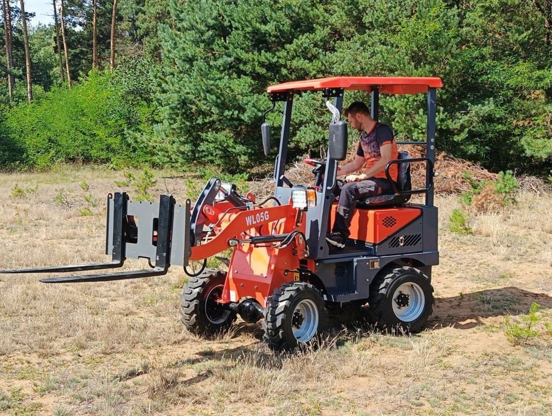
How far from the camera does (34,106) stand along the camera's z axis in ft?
115

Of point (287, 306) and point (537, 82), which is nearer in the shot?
point (287, 306)

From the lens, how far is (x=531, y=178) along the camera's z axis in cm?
1793

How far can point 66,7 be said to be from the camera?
145 ft

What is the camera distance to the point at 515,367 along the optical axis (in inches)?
245

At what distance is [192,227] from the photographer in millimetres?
6462

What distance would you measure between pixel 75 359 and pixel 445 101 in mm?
16188

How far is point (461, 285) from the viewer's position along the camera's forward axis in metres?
9.51

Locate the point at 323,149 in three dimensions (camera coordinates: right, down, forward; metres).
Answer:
(1.47, -1.84, 20.88)

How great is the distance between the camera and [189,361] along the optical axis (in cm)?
641

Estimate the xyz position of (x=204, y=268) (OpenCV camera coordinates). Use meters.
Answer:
(-0.70, 0.59, 6.52)

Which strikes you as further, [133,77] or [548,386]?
[133,77]

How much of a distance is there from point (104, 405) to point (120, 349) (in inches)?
61.1

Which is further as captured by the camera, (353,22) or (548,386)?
(353,22)

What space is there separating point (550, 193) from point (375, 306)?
39.6 feet

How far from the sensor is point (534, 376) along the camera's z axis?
5.98m

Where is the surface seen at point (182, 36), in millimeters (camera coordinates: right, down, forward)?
(-3379, -6219, 24232)

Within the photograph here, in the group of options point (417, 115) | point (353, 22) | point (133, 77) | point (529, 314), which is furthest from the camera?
point (133, 77)

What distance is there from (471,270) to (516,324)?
3.01 metres

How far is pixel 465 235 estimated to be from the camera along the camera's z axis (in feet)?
41.2

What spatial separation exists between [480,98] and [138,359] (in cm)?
1651

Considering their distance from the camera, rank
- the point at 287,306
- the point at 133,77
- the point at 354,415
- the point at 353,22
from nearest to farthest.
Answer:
the point at 354,415 → the point at 287,306 → the point at 353,22 → the point at 133,77

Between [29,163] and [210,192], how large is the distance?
1057 inches
